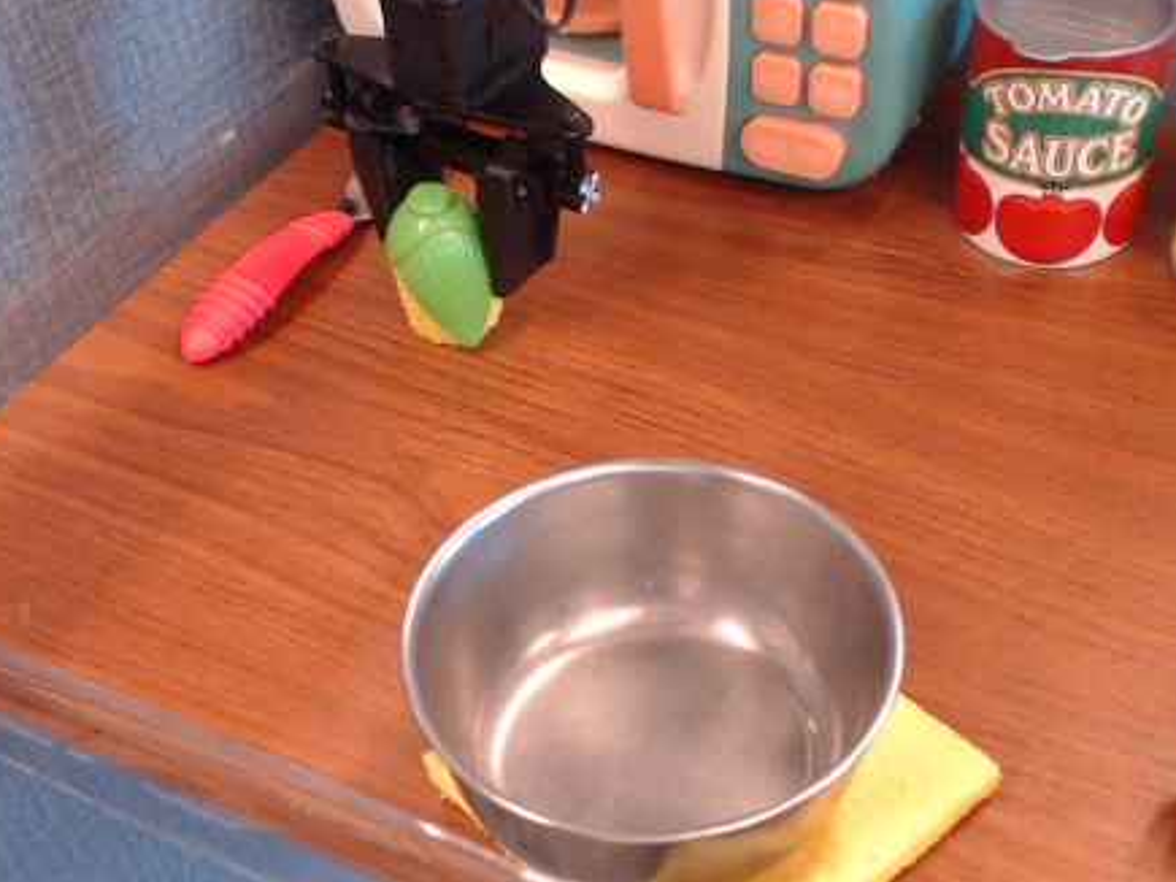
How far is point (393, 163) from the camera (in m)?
0.528
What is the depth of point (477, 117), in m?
0.492
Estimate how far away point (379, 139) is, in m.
0.517
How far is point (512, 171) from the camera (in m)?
0.496
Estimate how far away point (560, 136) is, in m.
0.485
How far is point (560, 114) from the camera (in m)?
0.490
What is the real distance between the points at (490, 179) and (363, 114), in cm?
5.2
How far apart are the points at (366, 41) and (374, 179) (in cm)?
4.3
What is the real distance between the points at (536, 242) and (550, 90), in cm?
5.4
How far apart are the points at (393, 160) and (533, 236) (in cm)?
5.1
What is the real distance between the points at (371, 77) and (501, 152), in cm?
4.6
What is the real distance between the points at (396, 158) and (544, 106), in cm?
6.2
